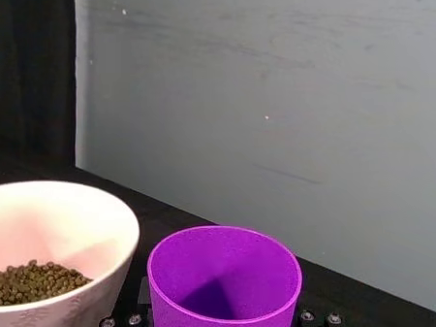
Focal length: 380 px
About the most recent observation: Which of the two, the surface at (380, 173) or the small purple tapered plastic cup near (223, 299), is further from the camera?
the surface at (380, 173)

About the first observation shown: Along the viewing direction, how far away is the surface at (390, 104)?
58 cm

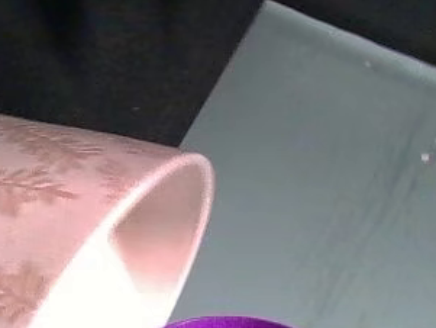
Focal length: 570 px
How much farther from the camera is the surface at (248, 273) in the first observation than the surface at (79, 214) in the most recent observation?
4 cm

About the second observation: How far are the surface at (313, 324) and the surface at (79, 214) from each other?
57 cm

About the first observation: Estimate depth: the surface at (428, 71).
54 cm

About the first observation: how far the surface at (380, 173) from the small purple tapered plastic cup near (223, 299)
52 cm

